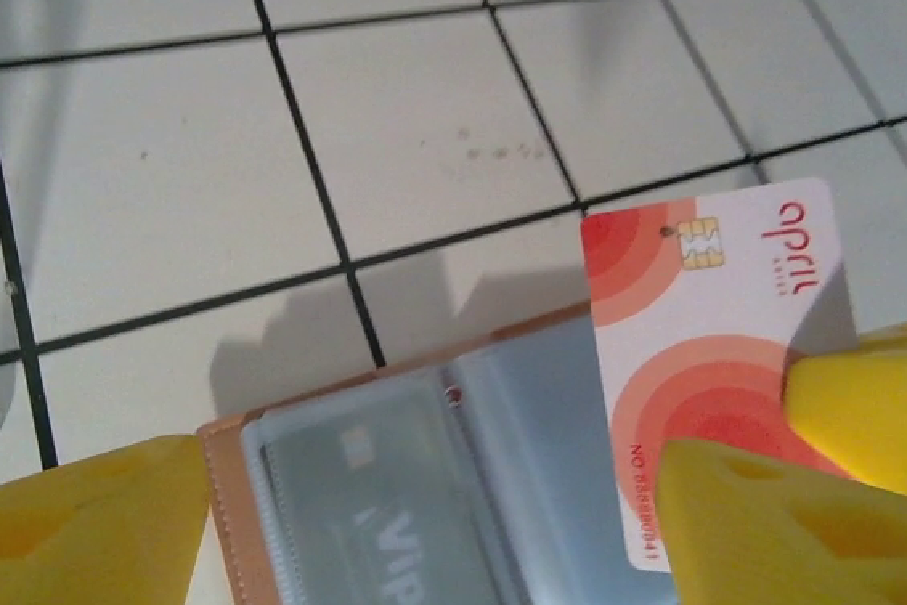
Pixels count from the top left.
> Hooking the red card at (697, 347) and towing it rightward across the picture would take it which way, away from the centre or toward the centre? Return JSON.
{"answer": "away from the centre"}
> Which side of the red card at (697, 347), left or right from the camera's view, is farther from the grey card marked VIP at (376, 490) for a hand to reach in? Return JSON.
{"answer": "right"}
